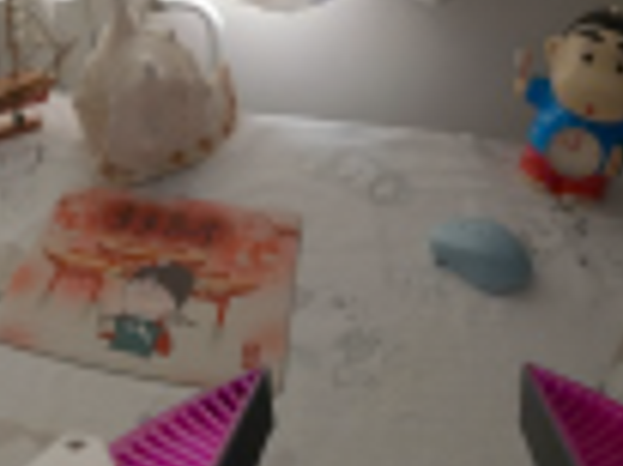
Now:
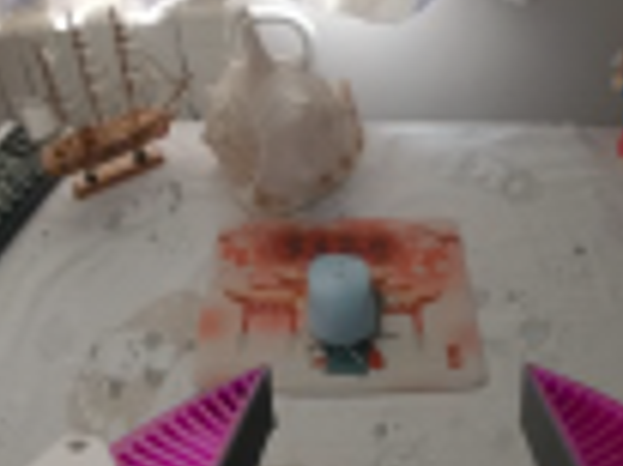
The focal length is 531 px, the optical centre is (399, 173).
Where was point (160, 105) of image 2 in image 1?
[41, 69]
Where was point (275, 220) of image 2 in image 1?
[115, 191]
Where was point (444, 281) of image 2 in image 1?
[266, 275]
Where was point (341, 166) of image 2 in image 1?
[199, 147]
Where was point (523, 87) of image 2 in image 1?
[440, 104]
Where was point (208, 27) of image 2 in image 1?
[116, 6]
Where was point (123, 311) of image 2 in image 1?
out of view
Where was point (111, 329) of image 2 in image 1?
out of view
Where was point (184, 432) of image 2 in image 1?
on the gripper
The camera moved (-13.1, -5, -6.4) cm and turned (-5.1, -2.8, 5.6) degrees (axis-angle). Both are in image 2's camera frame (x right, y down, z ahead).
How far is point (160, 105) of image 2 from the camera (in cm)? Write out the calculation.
Match in image 1: (41, 69)
Lens distortion: too large to triangulate
Depth by eye ≈ 60.4 cm
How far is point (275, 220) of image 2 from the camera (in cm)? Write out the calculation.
Match in image 1: (115, 191)
Lens distortion: too large to triangulate
Depth by eye ≈ 57.0 cm
